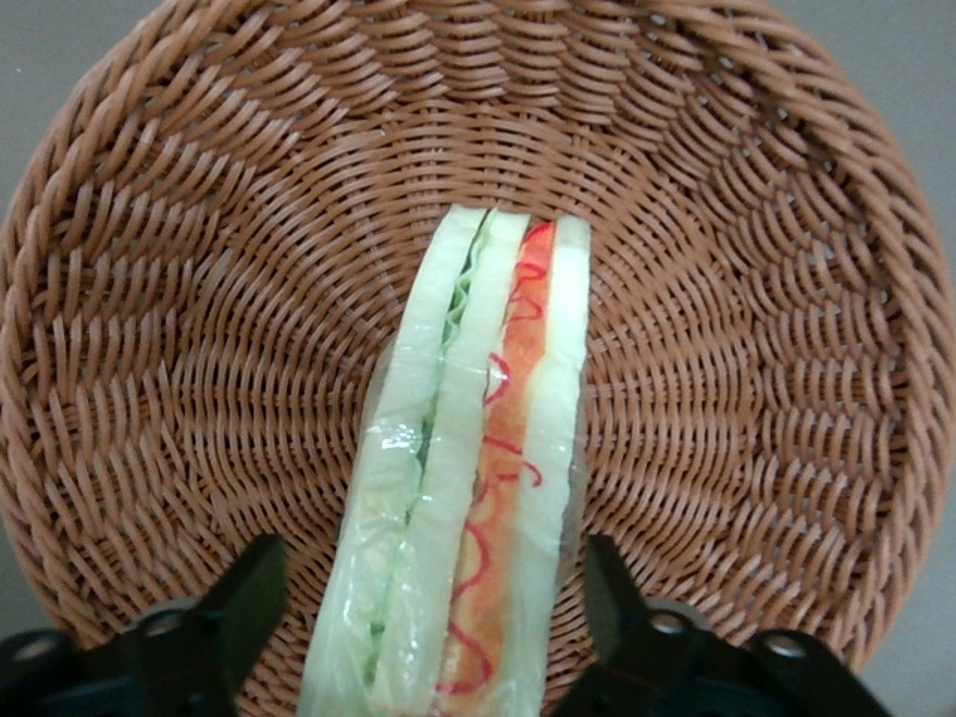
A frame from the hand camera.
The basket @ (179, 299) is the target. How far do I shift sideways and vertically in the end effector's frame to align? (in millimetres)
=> Left by 97mm, up by 68mm.
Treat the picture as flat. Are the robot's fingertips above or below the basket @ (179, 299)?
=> Below.
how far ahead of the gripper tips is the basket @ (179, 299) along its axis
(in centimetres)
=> 5.8cm.
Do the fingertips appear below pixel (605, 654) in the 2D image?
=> No.
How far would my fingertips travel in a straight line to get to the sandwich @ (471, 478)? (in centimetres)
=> 4.2cm.
